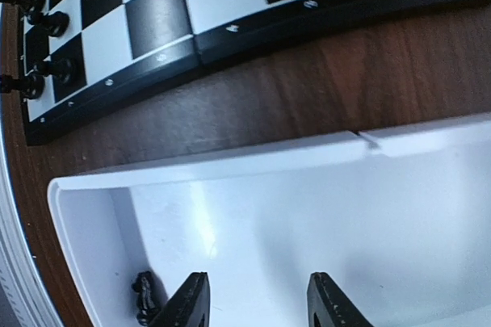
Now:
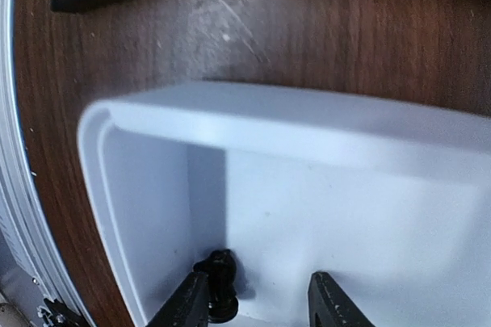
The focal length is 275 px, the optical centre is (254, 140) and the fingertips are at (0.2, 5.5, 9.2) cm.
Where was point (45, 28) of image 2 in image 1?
[26, 155]
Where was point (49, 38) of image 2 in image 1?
[30, 160]
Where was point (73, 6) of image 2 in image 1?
[38, 142]
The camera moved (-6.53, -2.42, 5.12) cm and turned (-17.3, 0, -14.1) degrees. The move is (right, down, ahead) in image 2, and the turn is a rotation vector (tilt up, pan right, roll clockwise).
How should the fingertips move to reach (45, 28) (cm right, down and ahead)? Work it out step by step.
In image 1: (26, 155)
Lens distortion: too large to triangulate
Depth by eye ≈ 10.0 cm
Right of the camera ≈ -10.3 cm
Down from the camera ≈ -5.5 cm
Offset = (right, down, depth) - fingertips = (-10.3, -5.5, 10.0) - (0.2, 5.5, 9.2) = (-10.5, -11.0, 0.8) cm
Between the fingers? no
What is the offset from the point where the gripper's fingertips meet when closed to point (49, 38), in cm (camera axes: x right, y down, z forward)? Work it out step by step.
In image 1: (30, 160)
Lens distortion: too large to triangulate
Depth by eye ≈ 10.1 cm
Right of the camera ≈ -9.9 cm
Down from the camera ≈ -5.0 cm
Offset = (right, down, depth) - fingertips = (-9.9, -5.0, 10.1) - (0.2, 5.5, 9.2) = (-10.1, -10.5, 0.9) cm
Between the fingers? no
